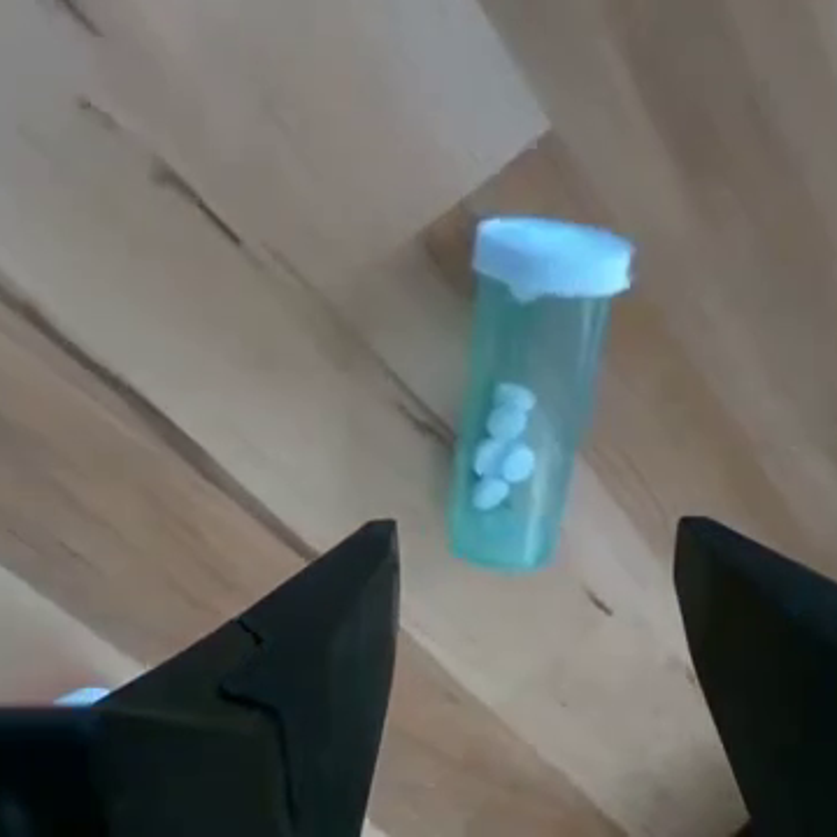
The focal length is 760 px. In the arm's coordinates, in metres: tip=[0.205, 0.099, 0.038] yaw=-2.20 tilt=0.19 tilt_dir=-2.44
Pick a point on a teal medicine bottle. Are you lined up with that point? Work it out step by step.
Teal medicine bottle: pixel (528, 408)
Going straight down, the gripper lands at: (489, 427)
Error right in the picture ≈ 0.007 m
Error up in the picture ≈ 0.004 m
Picture right, in the arm's axes = (cos(yaw), sin(yaw)) = (cos(-2.20), sin(-2.20)) = (-0.589, -0.808)
Picture up, in the arm's axes = (-sin(yaw), cos(yaw)) = (0.808, -0.589)
Move = error right · picture right + error up · picture up = 0.007 · (-0.589, -0.808) + 0.004 · (0.808, -0.589) = (-0.001, -0.008) m
Goal = tip + move = (0.205, 0.099) + (-0.001, -0.008) = (0.204, 0.091) m
Length of the move = √((-0.001)² + (-0.008)²) = 0.008 m
Lined up (within 0.02 m)? 0.008 < 0.02, so yes
